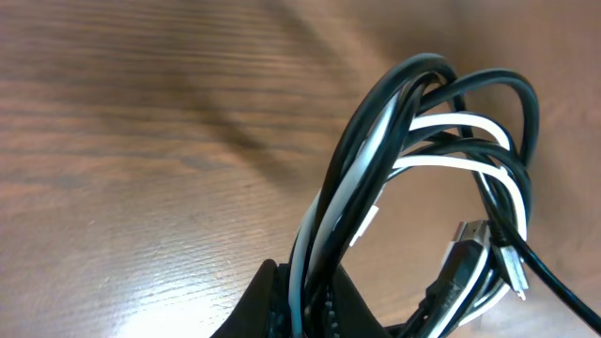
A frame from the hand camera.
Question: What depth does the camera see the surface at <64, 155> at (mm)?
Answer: 196 mm.

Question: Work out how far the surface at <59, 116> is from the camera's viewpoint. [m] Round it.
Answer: 0.20 m.

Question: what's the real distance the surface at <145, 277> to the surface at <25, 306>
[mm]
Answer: 65 mm.

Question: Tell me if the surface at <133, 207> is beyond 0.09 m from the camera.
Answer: Yes.

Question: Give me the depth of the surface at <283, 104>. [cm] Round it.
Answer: 26 cm.

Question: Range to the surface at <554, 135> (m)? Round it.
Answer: 0.42 m.

